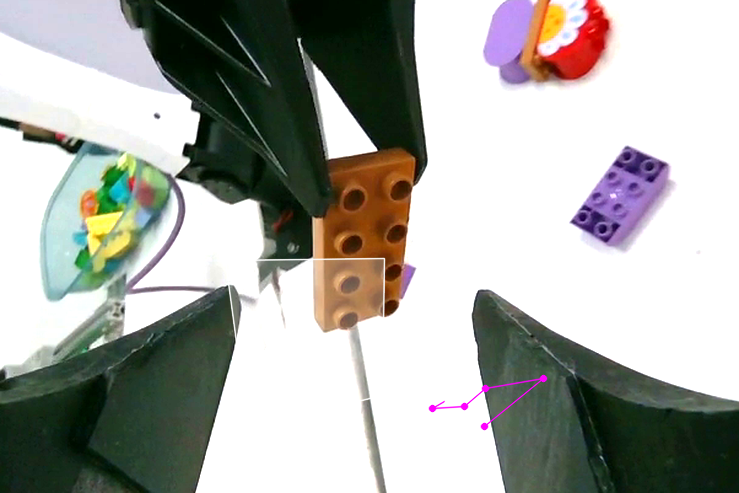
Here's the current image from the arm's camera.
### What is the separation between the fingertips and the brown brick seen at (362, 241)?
I estimate 17 millimetres.

